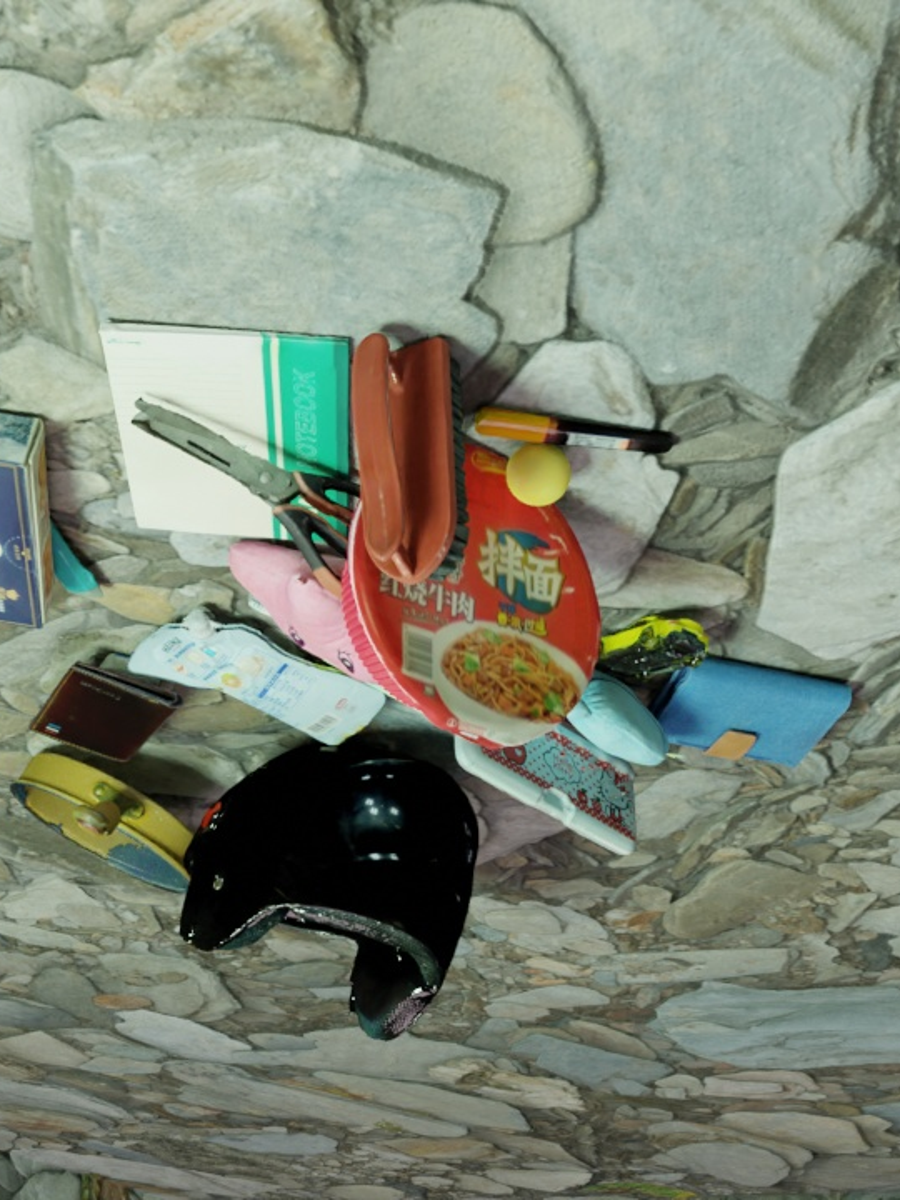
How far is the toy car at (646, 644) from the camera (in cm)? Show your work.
Edge pixels: (597, 667), (706, 632)
True span parallel to the image plane ≈ 8.4 cm
Apparent span = √((706 - 597)² + (667 - 632)²) = 114 px
Focal length ≈ 1530 px
Depth = focal length · true span / apparent span = 1530 · 8.4 / 114 = 112.7 cm
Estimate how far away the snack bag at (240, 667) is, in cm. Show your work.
Edge pixels: (152, 634), (374, 717)
True span parallel to the image plane ≈ 19.1 cm
Apparent span = √((374 - 152)² + (717 - 634)²) = 237 px
Depth = focal length · true span / apparent span = 1530 · 19.1 / 237 = 123.3 cm
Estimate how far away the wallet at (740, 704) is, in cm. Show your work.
Edge pixels: (659, 692), (833, 726)
True span parallel to the image plane ≈ 13.9 cm
Apparent span = √((833 - 659)² + (726 - 692)²) = 177 px
Depth = focal length · true span / apparent span = 1530 · 13.9 / 177 = 120.2 cm
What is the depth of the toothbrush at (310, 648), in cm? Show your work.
Edge pixels: (250, 599), (379, 688)
True span parallel to the image plane ≈ 12.3 cm
Apparent span = √((379 - 250)² + (688 - 599)²) = 157 px
Depth = focal length · true span / apparent span = 1530 · 12.3 / 157 = 119.9 cm
